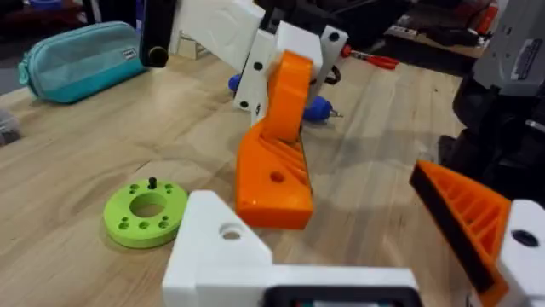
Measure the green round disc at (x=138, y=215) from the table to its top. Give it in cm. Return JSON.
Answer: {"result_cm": 2.1}
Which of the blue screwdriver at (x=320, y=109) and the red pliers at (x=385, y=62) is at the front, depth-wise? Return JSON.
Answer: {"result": "blue screwdriver"}
